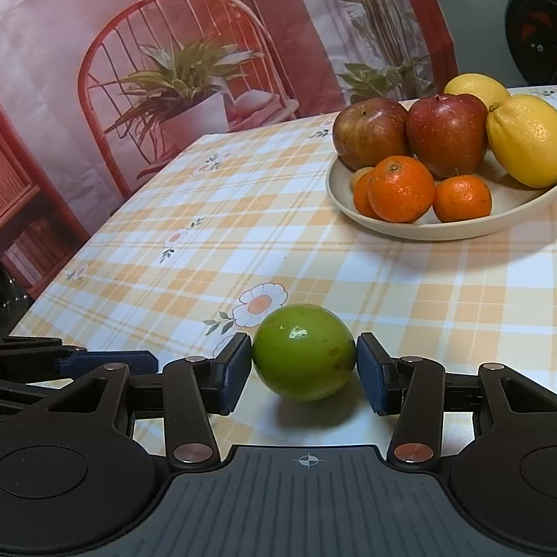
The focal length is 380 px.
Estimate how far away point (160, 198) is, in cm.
49.6
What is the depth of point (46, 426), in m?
0.054
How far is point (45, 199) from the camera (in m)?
0.617
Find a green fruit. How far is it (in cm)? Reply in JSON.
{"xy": [304, 359], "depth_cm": 13.3}
